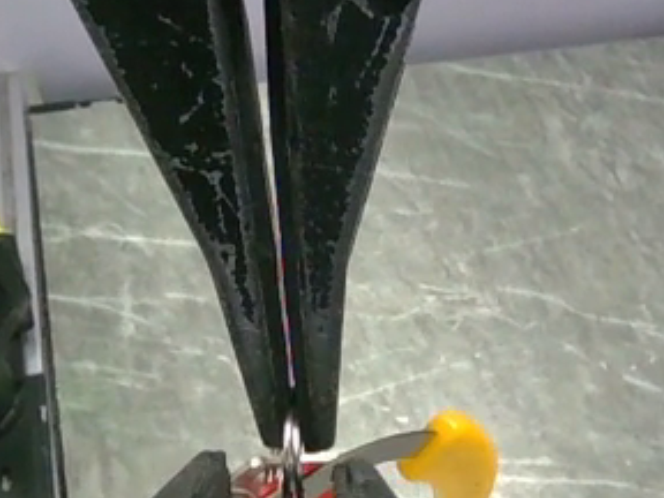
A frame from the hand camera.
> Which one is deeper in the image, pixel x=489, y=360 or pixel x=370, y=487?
Probably pixel x=489, y=360.
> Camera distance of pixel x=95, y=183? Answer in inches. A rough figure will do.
It's roughly 26 in from the lens.
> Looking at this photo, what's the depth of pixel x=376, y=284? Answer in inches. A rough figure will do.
About 25 in.
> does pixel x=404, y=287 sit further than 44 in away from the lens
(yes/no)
no
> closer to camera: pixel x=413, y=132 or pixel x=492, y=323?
I'd say pixel x=492, y=323.
